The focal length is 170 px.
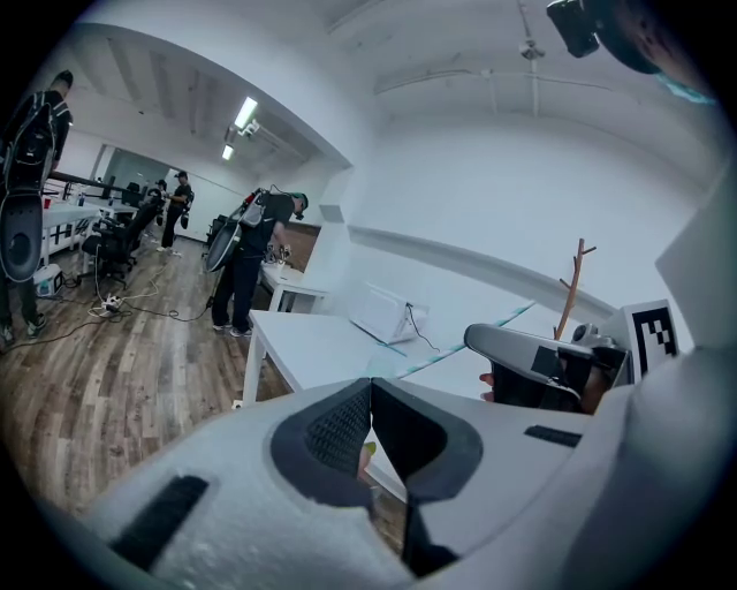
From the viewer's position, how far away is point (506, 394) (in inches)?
4.53

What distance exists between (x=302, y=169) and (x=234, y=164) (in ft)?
8.25

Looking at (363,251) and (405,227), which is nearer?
(405,227)

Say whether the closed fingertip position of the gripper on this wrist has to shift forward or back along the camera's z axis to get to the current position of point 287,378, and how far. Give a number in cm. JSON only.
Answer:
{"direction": "forward", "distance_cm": 30.5}

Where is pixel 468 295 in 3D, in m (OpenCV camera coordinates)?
(0.720, 0.010, 1.176)

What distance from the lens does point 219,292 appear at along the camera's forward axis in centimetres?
134.2

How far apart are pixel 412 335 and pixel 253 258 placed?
4.615 ft

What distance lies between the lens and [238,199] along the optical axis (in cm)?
380.3

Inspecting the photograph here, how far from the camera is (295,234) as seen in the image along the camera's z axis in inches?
110.25

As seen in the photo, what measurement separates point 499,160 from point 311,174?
9.473 feet

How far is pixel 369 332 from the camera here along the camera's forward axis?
905 millimetres

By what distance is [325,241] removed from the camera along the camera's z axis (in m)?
1.94

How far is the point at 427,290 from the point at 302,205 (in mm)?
1446

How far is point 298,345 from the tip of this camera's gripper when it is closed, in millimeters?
508

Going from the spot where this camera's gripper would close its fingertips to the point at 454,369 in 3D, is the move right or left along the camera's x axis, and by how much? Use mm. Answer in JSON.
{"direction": "right", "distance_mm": 460}

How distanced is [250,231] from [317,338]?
1.20 meters

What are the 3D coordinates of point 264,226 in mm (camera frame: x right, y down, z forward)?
(-892, -575, 1285)

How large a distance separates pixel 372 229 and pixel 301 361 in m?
1.43

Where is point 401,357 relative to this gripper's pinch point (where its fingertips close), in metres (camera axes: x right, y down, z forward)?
(0.140, 0.246, 0.673)

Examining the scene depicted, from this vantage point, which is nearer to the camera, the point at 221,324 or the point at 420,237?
the point at 420,237

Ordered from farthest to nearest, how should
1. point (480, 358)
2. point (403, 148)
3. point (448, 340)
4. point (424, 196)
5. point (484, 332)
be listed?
1. point (403, 148)
2. point (424, 196)
3. point (448, 340)
4. point (480, 358)
5. point (484, 332)

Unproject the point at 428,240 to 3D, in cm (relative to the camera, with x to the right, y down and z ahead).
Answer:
(45.4, -41.5, 126.4)

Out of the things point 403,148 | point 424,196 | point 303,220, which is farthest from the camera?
point 303,220

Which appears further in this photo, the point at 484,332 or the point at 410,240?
the point at 410,240

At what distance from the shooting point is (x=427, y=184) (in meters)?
1.33

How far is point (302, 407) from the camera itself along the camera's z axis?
7.1 centimetres

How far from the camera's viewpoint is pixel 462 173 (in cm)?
116.5
